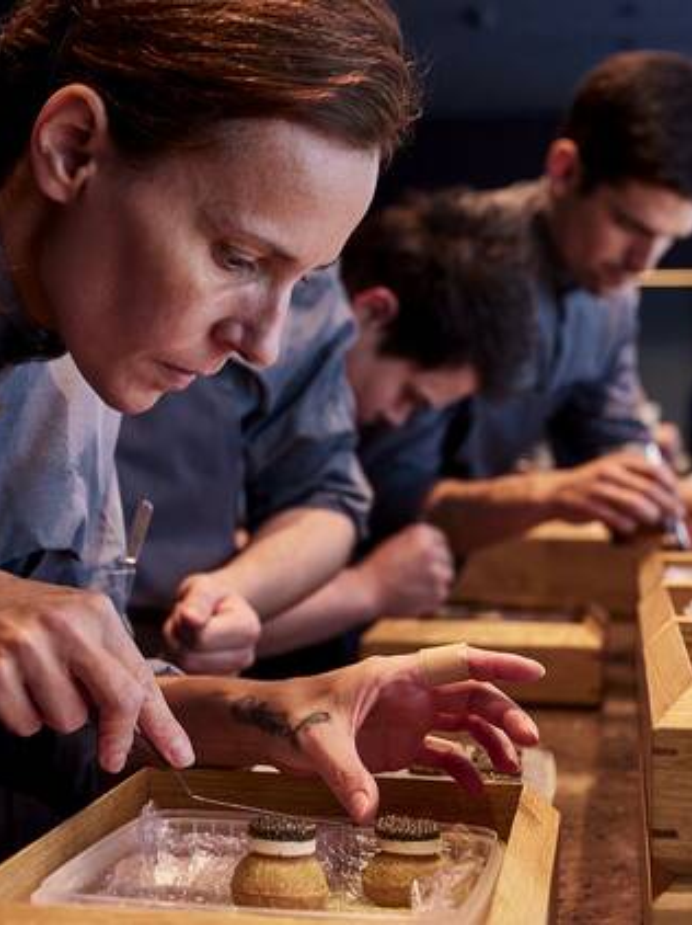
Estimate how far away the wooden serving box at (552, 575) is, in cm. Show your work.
Edge pixels: (463, 562), (639, 572)
True size ≈ 32.6 cm
Size in pixels = √((639 − 463)² + (572 − 562)²) = 176 px
Focal length ≈ 1690 px
Depth = focal length × true size ÷ size in pixels = 1690 × 32.6 ÷ 176 = 313.0 cm
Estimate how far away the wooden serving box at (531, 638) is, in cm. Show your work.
Edge pixels: (361, 654), (604, 660)
True size ≈ 30.4 cm
Size in pixels = √((604 − 361)² + (660 − 654)²) = 243 px
Depth = focal length × true size ÷ size in pixels = 1690 × 30.4 ÷ 243 = 211.4 cm
